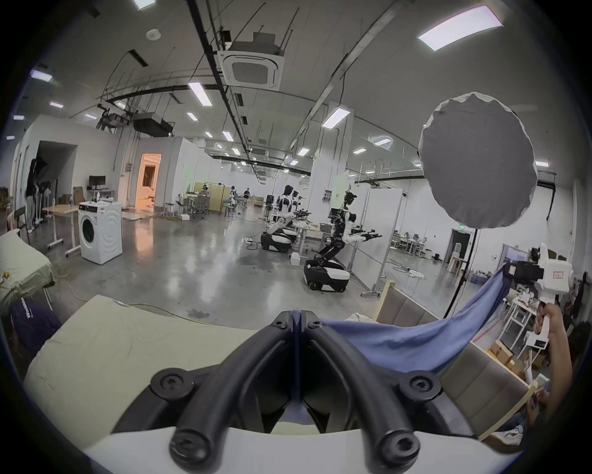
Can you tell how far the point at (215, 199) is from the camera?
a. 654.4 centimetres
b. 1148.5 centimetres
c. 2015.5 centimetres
a.
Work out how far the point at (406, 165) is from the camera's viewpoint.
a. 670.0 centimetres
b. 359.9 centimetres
a.
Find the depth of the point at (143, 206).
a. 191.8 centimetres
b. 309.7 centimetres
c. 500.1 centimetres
c.
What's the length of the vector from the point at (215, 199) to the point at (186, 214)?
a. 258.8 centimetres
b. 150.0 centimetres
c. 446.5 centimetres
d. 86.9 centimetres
b.
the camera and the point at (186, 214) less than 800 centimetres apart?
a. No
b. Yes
b.
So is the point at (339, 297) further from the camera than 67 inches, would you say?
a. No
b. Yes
b.
